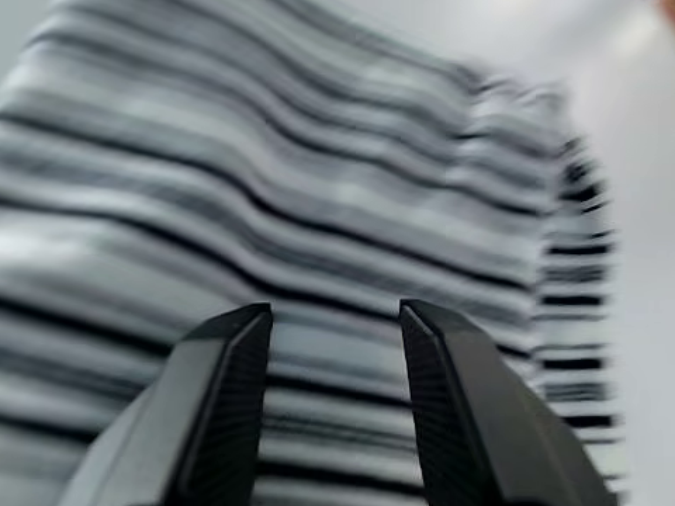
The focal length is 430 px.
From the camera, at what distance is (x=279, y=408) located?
102 millimetres

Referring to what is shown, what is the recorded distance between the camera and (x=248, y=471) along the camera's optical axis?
0.078m

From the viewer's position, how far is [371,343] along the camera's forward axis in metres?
0.119

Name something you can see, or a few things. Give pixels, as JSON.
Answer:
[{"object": "T-shirt", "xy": [258, 176]}]

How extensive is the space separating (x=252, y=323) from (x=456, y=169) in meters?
0.118

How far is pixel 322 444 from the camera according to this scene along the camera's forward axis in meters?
0.101

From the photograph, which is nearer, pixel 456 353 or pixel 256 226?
pixel 456 353

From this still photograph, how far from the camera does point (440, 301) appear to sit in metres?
0.138

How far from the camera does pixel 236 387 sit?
74mm

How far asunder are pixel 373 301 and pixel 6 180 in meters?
0.094

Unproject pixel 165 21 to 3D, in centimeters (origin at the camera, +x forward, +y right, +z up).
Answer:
(13.8, -5.4, 7.2)

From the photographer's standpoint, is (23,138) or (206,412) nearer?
(206,412)

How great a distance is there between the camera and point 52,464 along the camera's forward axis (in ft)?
0.268

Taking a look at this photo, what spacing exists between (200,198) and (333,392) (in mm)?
61

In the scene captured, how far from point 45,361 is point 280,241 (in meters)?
0.060

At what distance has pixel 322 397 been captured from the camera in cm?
10.7

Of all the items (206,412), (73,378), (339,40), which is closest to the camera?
(206,412)

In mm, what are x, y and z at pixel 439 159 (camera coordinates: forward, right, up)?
(170, 41, 37)
